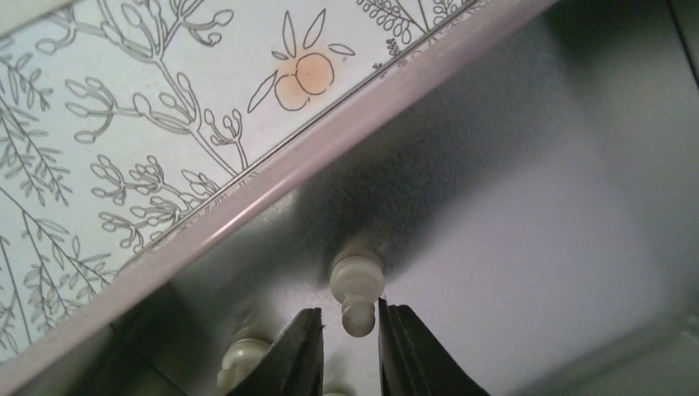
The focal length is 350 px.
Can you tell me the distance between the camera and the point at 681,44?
93 mm

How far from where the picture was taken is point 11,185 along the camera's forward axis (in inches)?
4.02

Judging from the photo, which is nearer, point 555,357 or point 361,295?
point 361,295

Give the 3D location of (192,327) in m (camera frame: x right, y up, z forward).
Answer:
(-0.053, -0.042, 0.118)

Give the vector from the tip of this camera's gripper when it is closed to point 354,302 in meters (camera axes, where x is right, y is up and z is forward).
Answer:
(-0.001, 0.007, 0.000)

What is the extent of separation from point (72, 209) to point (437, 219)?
110 mm

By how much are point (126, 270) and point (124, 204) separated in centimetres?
2.3

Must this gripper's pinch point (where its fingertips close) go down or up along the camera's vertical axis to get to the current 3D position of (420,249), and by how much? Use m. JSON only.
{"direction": "up", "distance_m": 0.019}

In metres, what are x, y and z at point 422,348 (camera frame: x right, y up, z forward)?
(0.014, -0.029, 0.069)

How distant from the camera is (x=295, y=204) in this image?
10.4cm

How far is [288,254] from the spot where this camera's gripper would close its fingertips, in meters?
0.031

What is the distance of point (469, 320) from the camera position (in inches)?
4.72

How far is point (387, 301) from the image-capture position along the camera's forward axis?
0.117 metres

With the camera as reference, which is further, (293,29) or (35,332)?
(35,332)

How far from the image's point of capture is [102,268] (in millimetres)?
112

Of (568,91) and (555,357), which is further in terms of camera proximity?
(555,357)

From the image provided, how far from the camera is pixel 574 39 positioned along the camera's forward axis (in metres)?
0.092

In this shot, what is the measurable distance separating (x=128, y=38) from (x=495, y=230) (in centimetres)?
11.6

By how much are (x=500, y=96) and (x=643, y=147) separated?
4.6cm

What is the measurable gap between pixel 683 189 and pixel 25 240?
0.202 m

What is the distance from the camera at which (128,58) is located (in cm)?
9.2

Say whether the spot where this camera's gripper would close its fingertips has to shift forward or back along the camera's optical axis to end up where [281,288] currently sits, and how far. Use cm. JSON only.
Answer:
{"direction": "forward", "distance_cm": 1.8}

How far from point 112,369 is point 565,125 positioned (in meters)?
0.157

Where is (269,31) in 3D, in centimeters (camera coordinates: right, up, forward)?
(-2.1, 4.3, 9.0)

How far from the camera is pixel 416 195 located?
105mm
